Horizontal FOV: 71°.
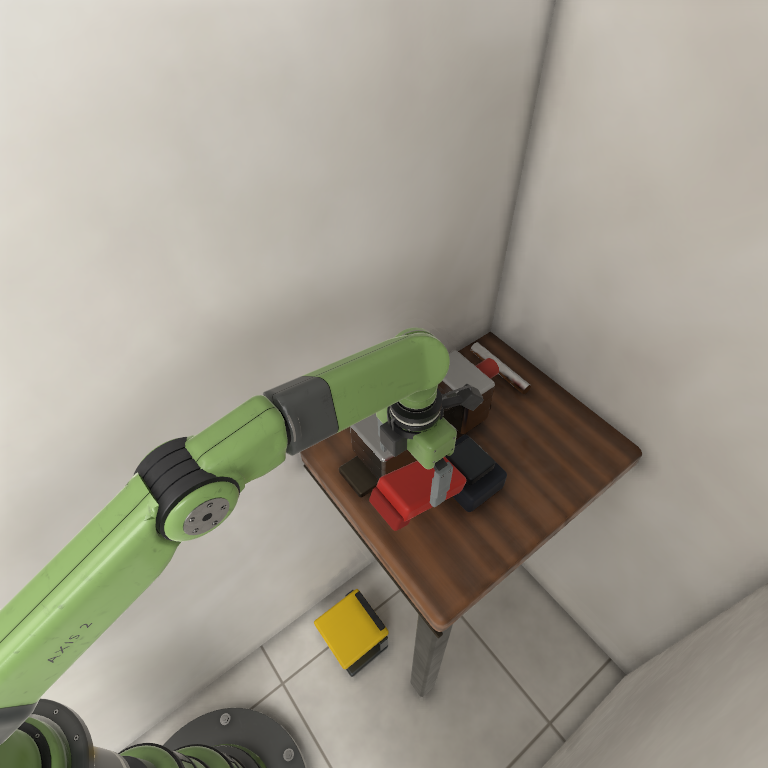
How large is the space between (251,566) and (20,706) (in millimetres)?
747

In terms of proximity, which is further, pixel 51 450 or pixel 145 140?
pixel 51 450

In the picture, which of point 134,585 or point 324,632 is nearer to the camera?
point 134,585

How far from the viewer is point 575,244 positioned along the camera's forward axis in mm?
885

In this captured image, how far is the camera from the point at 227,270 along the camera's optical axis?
65.5 cm

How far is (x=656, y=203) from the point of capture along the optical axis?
0.74 metres

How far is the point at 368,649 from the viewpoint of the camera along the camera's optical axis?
1.41 meters

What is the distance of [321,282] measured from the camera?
769 mm

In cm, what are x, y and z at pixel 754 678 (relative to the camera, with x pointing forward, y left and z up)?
(54.8, -38.0, -30.2)

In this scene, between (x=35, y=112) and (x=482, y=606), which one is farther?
(x=482, y=606)

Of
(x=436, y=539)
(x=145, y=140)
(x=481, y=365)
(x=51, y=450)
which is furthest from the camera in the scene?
(x=481, y=365)

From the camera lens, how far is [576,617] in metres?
1.52

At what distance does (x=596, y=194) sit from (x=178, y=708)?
1.55 m

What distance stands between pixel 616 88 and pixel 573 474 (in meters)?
0.61

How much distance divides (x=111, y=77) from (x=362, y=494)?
68.2 cm

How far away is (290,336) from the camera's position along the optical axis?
798 mm

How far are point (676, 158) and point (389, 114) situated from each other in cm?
37.3

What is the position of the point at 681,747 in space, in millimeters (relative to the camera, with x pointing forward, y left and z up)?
(560, -311, -380)

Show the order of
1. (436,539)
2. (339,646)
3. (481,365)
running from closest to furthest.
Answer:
(436,539)
(481,365)
(339,646)

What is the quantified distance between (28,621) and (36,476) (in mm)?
315

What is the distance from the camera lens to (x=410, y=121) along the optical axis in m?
0.69

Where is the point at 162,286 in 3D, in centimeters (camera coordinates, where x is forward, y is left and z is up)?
(61.4, 25.4, 11.2)

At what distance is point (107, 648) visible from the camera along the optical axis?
1017 mm
